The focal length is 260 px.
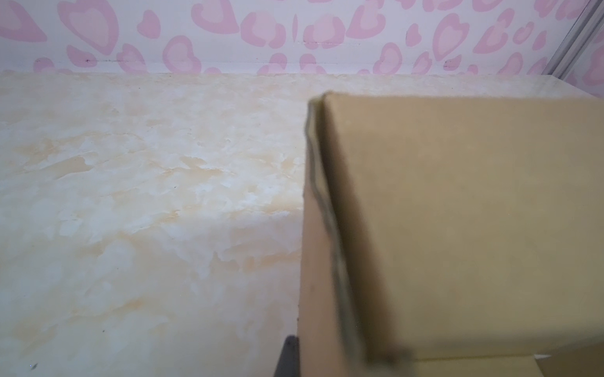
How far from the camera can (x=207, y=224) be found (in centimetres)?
22.0

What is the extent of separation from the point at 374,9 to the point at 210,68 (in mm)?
300

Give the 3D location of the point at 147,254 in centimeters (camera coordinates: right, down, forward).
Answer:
(-11.6, 4.7, 19.6)

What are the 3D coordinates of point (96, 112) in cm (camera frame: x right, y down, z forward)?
(-25.4, -8.7, 32.8)

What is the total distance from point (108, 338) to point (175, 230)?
8.0 centimetres

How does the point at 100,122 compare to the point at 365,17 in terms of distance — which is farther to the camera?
the point at 365,17

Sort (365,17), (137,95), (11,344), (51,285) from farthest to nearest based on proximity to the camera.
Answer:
(365,17) → (137,95) → (51,285) → (11,344)

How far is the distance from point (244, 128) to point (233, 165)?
0.069m

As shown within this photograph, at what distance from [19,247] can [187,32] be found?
363 millimetres

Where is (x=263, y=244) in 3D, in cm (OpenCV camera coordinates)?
(-3.2, 4.3, 21.1)

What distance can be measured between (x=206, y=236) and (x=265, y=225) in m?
0.048

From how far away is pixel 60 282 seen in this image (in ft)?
0.576

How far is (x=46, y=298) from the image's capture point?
167 millimetres

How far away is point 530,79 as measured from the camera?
0.559 m

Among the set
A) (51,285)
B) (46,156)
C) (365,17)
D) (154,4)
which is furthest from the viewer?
(365,17)

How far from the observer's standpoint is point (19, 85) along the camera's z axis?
35.7cm

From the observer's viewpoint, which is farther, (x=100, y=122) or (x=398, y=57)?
(x=398, y=57)

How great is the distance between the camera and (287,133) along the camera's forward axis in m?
0.330

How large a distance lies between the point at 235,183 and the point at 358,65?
382 mm

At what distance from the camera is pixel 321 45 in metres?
0.483

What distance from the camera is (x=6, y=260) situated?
183 mm

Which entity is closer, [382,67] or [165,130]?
[165,130]

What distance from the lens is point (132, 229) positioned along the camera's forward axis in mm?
211
